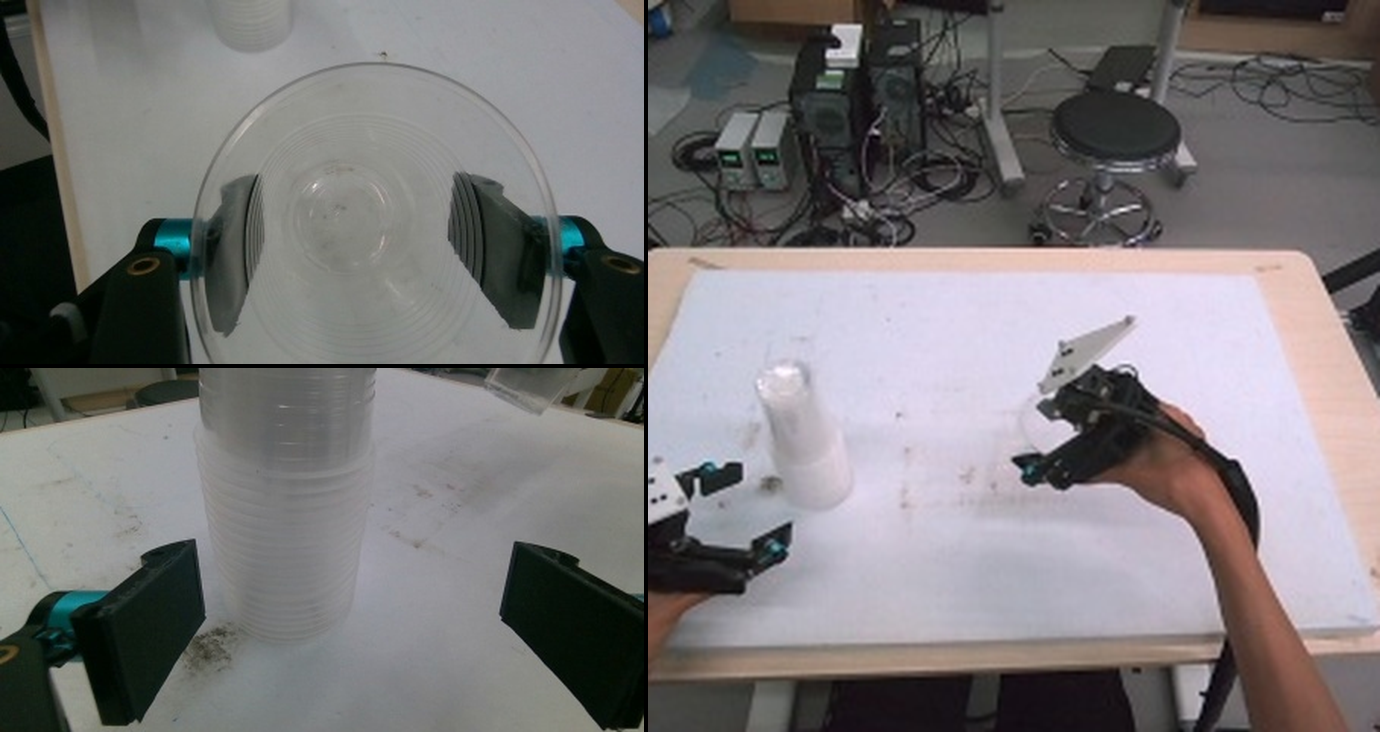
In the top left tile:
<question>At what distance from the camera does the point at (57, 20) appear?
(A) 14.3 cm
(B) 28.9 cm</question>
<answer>B</answer>
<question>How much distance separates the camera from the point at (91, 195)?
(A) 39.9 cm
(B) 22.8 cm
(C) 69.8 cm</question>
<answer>B</answer>
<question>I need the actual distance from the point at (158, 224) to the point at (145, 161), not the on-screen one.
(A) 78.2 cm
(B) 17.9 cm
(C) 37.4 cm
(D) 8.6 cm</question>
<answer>B</answer>
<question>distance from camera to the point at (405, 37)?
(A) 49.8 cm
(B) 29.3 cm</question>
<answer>B</answer>
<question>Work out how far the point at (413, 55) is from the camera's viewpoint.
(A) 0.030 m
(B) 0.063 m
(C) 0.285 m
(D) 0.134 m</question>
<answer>C</answer>
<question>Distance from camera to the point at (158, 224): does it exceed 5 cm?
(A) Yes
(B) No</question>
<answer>A</answer>
